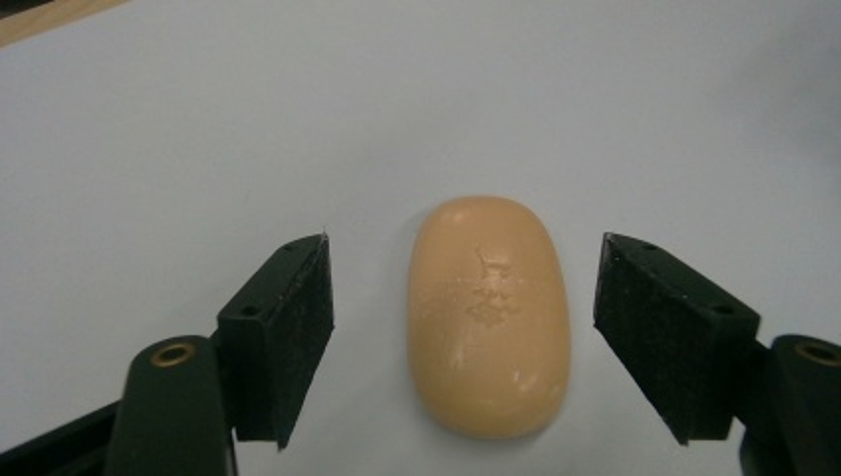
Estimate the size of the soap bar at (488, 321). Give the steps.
Actual span ~ 8.8 cm
Endpoints: (488, 197), (488, 437)
Span in pixels = 437 - 197 = 240 px
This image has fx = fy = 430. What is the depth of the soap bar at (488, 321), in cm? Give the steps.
Distance = focal length * actual span / span in pixels = 430 * 8.8 / 240 = 15.8 cm
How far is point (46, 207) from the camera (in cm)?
19.9
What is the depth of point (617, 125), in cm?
22.3
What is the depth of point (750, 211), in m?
0.196
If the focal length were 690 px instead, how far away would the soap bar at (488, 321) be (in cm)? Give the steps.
Distance = focal length * actual span / span in pixels = 690 * 8.8 / 240 = 25.3 cm
